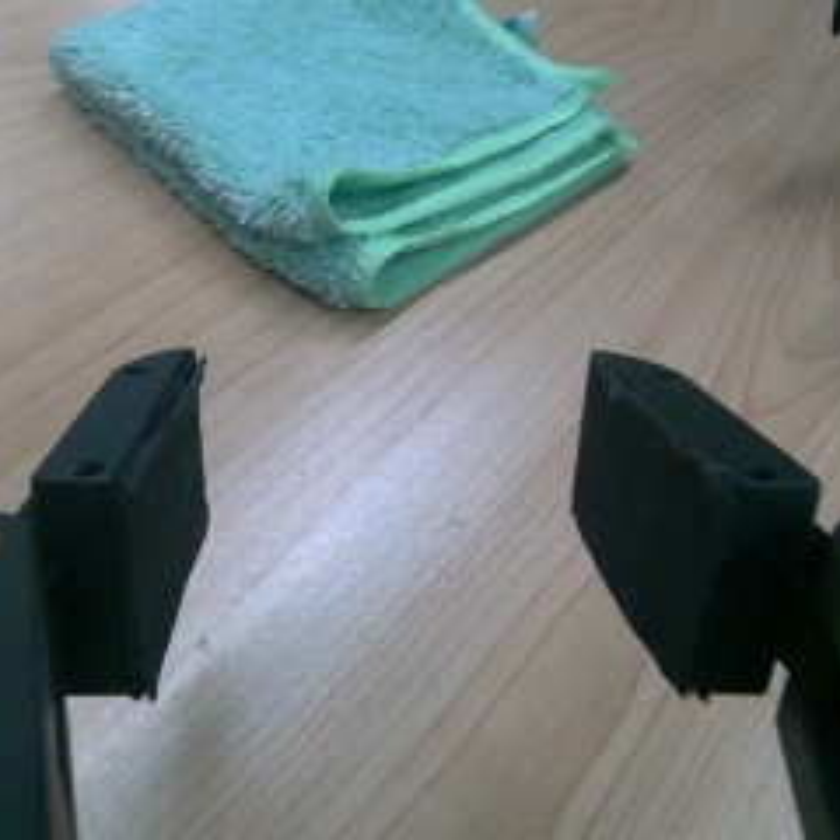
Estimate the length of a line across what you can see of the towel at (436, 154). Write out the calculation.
Real size ≈ 14.8 cm
Opposite edges: (134, 154), (631, 154)
Size in the image = 631 − 134 = 497 px
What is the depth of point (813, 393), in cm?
19.3
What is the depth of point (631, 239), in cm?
22.1
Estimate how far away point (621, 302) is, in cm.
20.5
